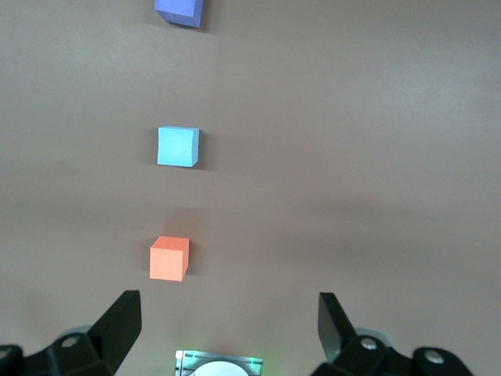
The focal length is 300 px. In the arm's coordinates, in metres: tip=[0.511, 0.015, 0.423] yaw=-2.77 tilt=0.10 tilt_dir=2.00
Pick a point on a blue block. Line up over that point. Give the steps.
Blue block: at (178, 146)
Going straight down, the gripper lands at: (243, 172)
Error right in the picture ~ -0.105 m
Error up in the picture ~ 0.055 m
Picture right, in the arm's axes = (cos(yaw), sin(yaw)) = (cos(-2.77), sin(-2.77)) = (-0.932, -0.363)
Picture up, in the arm's axes = (-sin(yaw), cos(yaw)) = (0.363, -0.932)
Move = error right * picture right + error up * picture up = -0.105 * (-0.932, -0.363) + 0.055 * (0.363, -0.932) = (0.118, -0.013) m
Target = tip + move = (0.511, 0.015) + (0.118, -0.013) = (0.629, 0.002) m
Length of the move = sqrt(0.118**2 + (-0.013)**2) = 0.119 m
Lined up before moving (within 0.02 m)? 0.119 >= 0.02, so no
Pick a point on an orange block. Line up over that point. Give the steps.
Orange block: at (169, 258)
Going straight down, the gripper lands at: (243, 172)
Error right in the picture ~ -0.138 m
Error up in the picture ~ -0.150 m
Picture right, in the arm's axes = (cos(yaw), sin(yaw)) = (cos(-2.77), sin(-2.77)) = (-0.932, -0.363)
Picture up, in the arm's axes = (-sin(yaw), cos(yaw)) = (0.363, -0.932)
Move = error right * picture right + error up * picture up = -0.138 * (-0.932, -0.363) + (-0.150) * (0.363, -0.932) = (0.074, 0.190) m
Target = tip + move = (0.511, 0.015) + (0.074, 0.190) = (0.585, 0.205) m
Length of the move = sqrt(0.074**2 + 0.190**2) = 0.204 m
Lined up before moving (within 0.02 m)? 0.204 >= 0.02, so no
